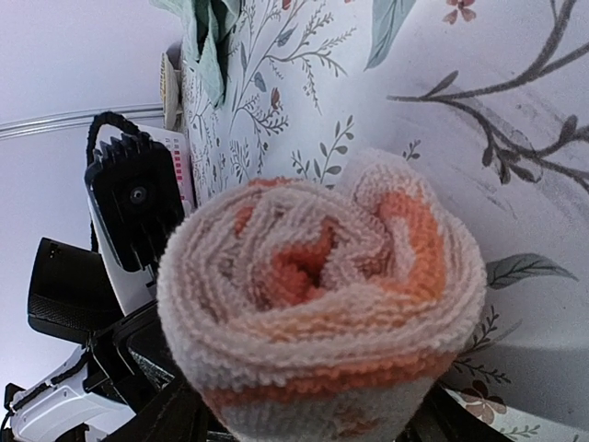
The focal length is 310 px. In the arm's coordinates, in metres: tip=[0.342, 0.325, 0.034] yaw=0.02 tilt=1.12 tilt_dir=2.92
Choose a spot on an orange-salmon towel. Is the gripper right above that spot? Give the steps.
Orange-salmon towel: at (336, 322)
Where the gripper would land: (376, 349)
Error right in the picture ~ 0.033 m (measured in the arm's xy plane; from this camera angle, the point appears left of the landing spot)
Error up in the picture ~ 0.043 m
Picture right, in the arm's axes = (cos(yaw), sin(yaw)) = (cos(0.02), sin(0.02)) = (1.000, 0.020)
Picture up, in the arm's axes = (-sin(yaw), cos(yaw)) = (-0.020, 1.000)
Move = error right * picture right + error up * picture up = 0.033 * (1.000, 0.020) + 0.043 * (-0.020, 1.000) = (0.032, 0.044) m
Target = tip + move = (0.342, 0.325) + (0.032, 0.044) = (0.374, 0.369) m
Distance to move = sqrt(0.032**2 + 0.044**2) = 0.054 m
Lined up (within 0.02 m)? 0.054 >= 0.02, so no
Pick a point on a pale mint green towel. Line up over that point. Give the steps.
Pale mint green towel: at (207, 18)
Where the gripper would land: (376, 349)
Error right in the picture ~ -0.171 m
Error up in the picture ~ 0.183 m
Picture right, in the arm's axes = (cos(yaw), sin(yaw)) = (cos(0.02), sin(0.02)) = (1.000, 0.020)
Picture up, in the arm's axes = (-sin(yaw), cos(yaw)) = (-0.020, 1.000)
Move = error right * picture right + error up * picture up = -0.171 * (1.000, 0.020) + 0.183 * (-0.020, 1.000) = (-0.175, 0.180) m
Target = tip + move = (0.342, 0.325) + (-0.175, 0.180) = (0.167, 0.505) m
Distance to move = sqrt((-0.175)**2 + 0.180**2) = 0.251 m
Lined up before moving (within 0.02 m)? 0.251 >= 0.02, so no
